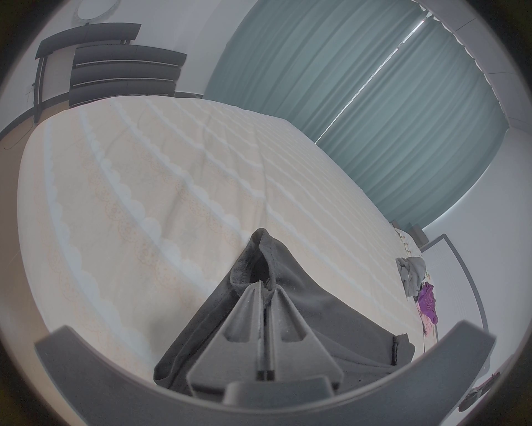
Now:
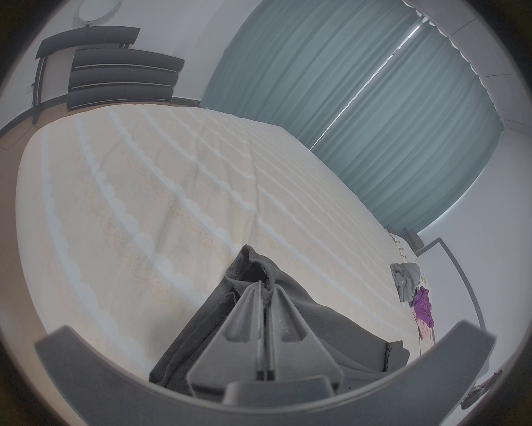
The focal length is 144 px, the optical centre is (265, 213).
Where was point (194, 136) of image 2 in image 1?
[200, 125]
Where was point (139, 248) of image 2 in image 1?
[145, 233]
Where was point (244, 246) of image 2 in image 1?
[256, 231]
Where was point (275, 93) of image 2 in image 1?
[278, 86]
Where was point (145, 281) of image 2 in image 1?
[151, 268]
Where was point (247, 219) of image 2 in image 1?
[256, 206]
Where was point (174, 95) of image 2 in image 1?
[176, 89]
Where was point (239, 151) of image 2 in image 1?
[246, 141]
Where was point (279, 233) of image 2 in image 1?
[288, 221]
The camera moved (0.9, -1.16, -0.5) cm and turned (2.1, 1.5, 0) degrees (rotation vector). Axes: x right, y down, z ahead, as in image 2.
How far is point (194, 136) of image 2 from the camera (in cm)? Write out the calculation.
Same point in image 1: (200, 125)
Lens distortion: too large to triangulate
Depth: about 29.2 cm
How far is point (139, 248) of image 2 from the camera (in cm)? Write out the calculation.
Same point in image 1: (145, 233)
Lens distortion: too large to triangulate
Depth: about 11.1 cm
